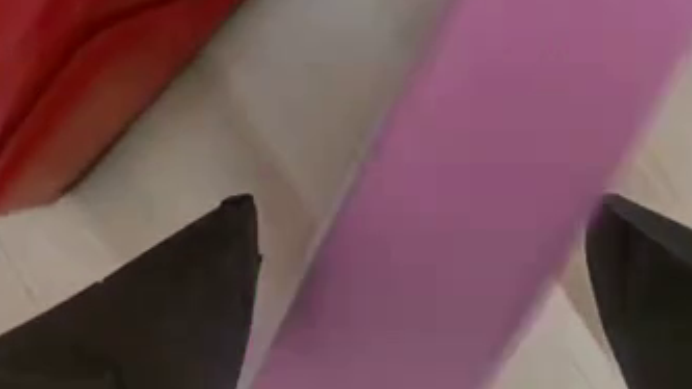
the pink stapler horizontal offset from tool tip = 1.9 centimetres to the right
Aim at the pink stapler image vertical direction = up
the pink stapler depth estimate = 9.4 centimetres
